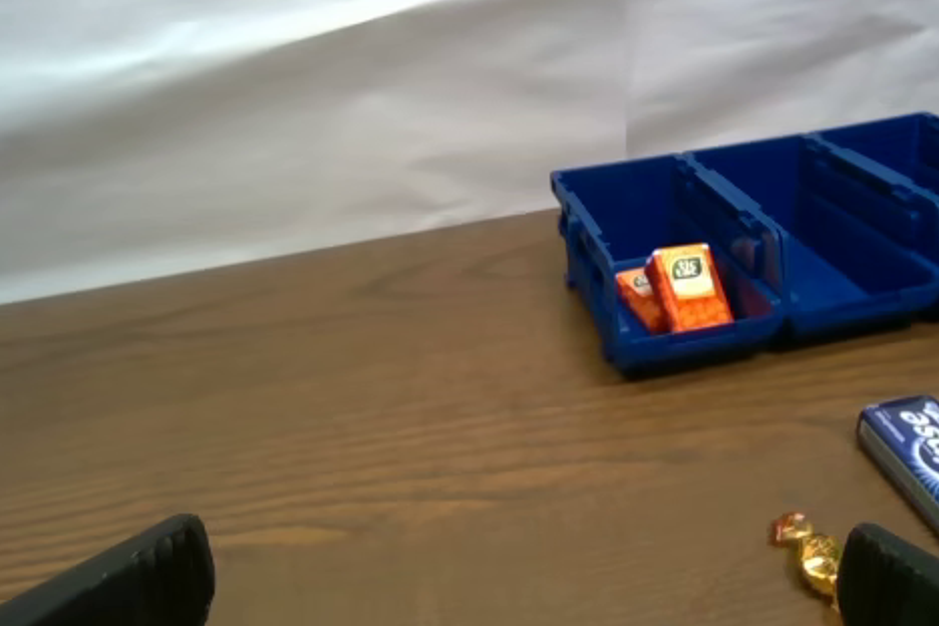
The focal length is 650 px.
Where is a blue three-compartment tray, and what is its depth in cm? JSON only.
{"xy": [875, 219], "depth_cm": 41.7}
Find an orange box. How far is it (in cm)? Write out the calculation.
Location: (679, 267)
Endpoints: (673, 248), (701, 327)
Apparent size = √((701 - 673)² + (327 - 248)²) = 84 px
True size ≈ 5.3 cm
Depth = focal length × true size / apparent size = 650 × 5.3 / 84 = 41.0 cm
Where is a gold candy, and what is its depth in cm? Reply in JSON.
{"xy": [817, 548], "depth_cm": 26.9}
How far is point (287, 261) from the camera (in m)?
0.600
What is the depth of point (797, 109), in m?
0.619
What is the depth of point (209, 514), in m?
0.339
